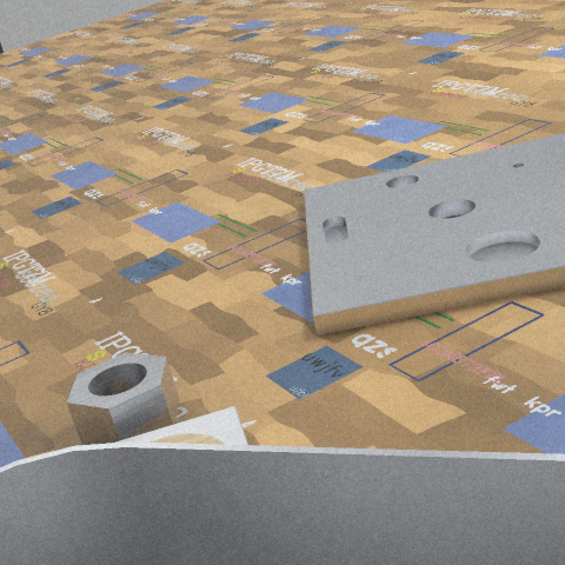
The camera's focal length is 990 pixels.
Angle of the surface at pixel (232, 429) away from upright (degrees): 90
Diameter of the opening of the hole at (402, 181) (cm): 2
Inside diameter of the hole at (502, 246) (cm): 3
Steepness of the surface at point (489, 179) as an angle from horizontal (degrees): 0
